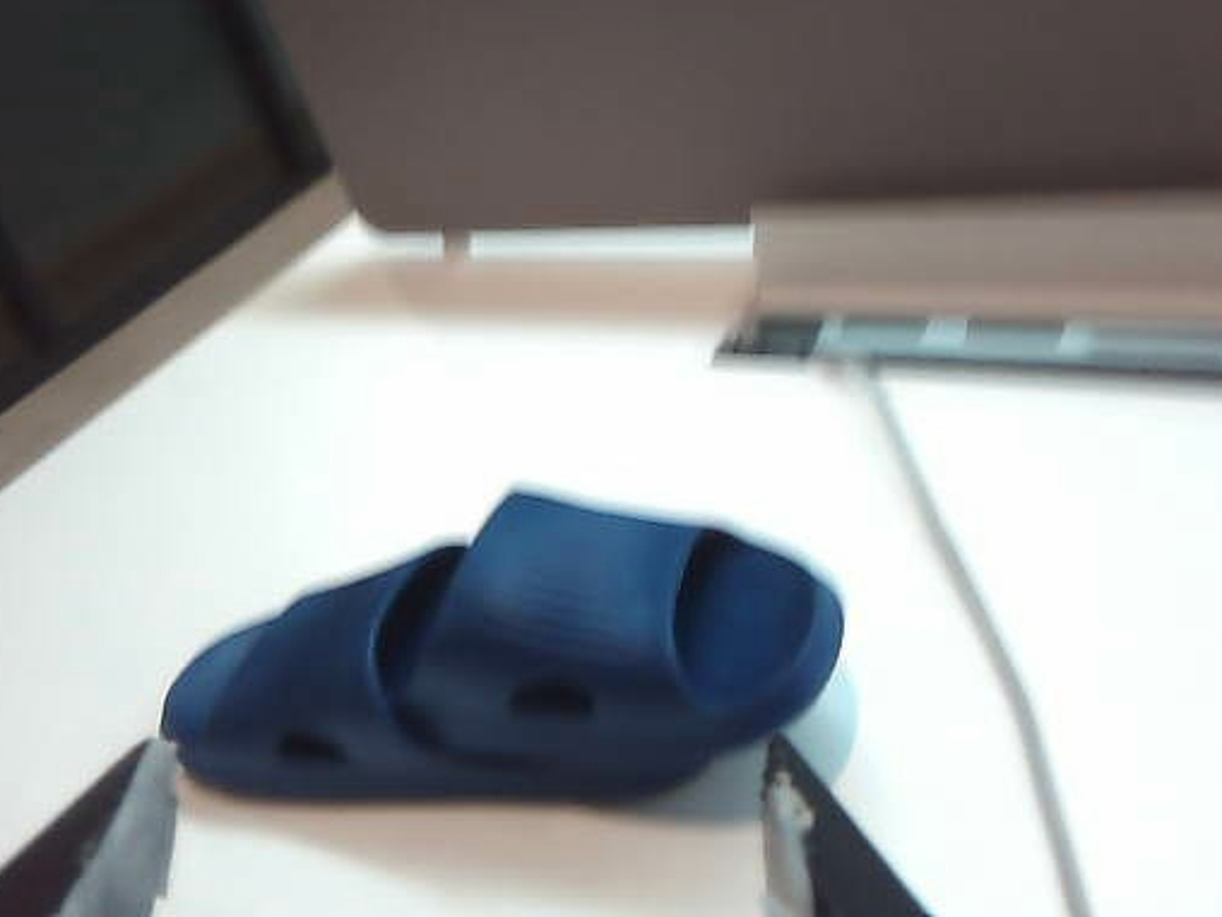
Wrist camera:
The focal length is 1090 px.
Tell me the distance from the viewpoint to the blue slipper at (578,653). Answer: The depth is 40.3 cm.
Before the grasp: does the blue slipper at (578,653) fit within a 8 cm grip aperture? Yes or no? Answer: no
